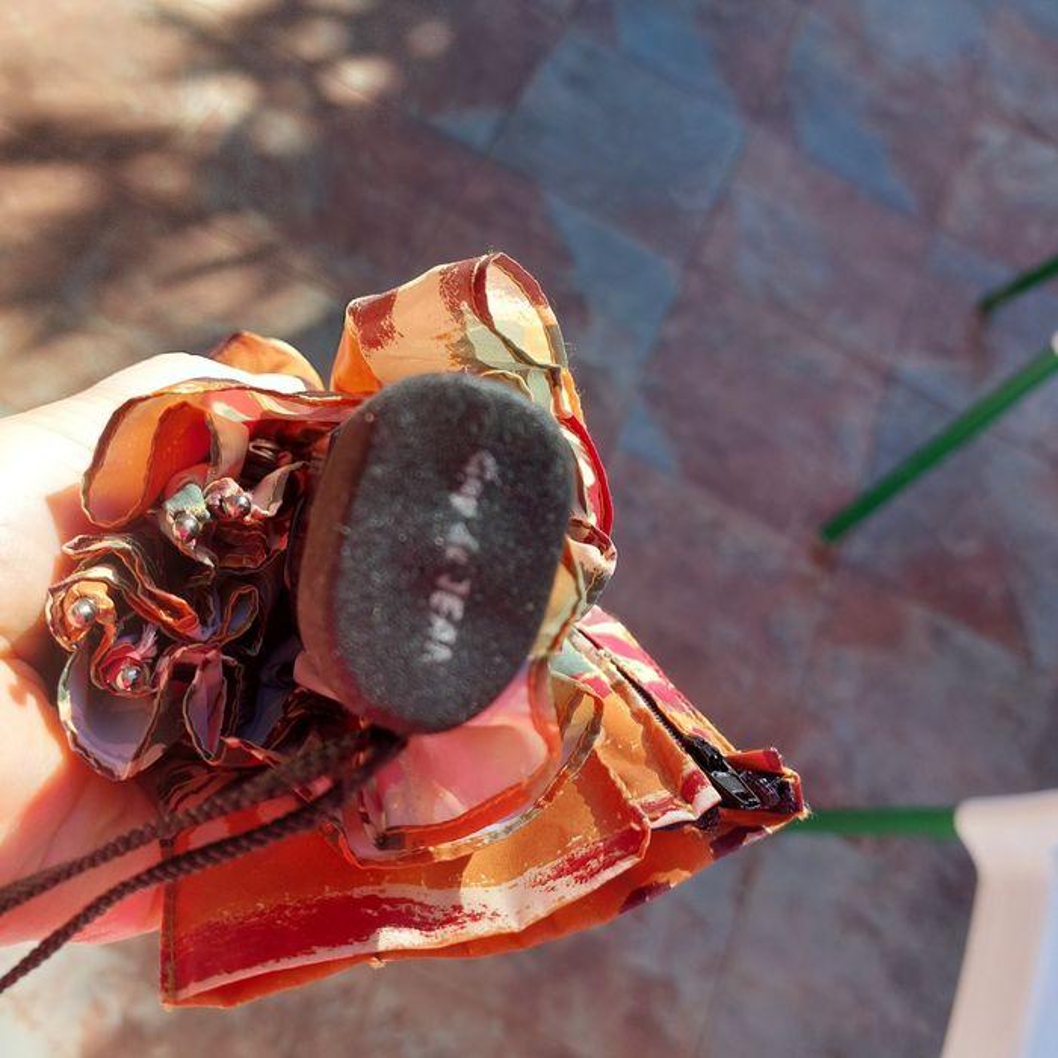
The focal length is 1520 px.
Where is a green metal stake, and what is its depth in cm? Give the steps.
Position in the image: (943, 443)
Edge pixels: (822, 540), (1055, 355)
Span in pixels = √((1055 - 822)² + (540 - 355)²) = 298 px
Real span ≈ 24.5 cm
Depth = focal length × real span / span in pixels = 1520 × 24.5 / 298 = 125.0 cm
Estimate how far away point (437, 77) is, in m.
1.379
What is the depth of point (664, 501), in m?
1.318
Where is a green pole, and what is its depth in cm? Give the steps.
Position in the image: (881, 822)
Edge pixels: (788, 827), (954, 822)
Span in pixels = √((954 - 788)² + (827 - 822)²) = 166 px
Real span ≈ 10.8 cm
Depth = focal length × real span / span in pixels = 1520 × 10.8 / 166 = 98.9 cm
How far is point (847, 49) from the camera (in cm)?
161.3
